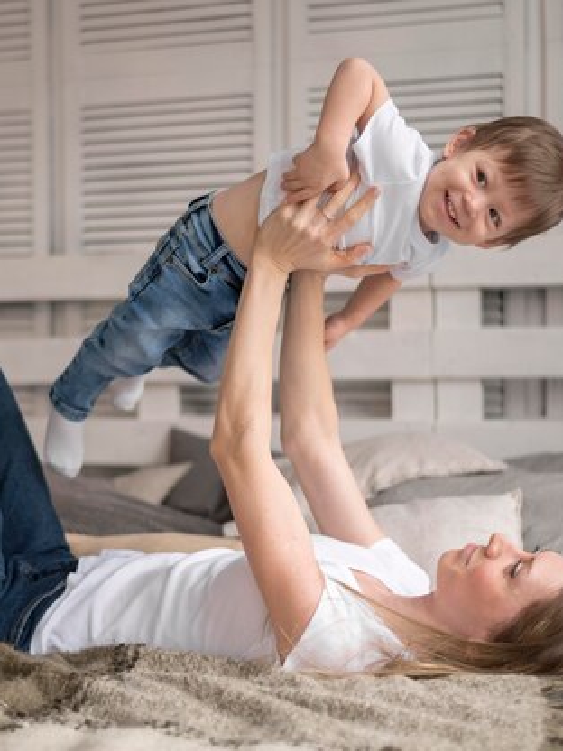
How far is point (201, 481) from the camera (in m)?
2.898
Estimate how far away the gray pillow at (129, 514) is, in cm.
265.4
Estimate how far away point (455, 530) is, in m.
2.172
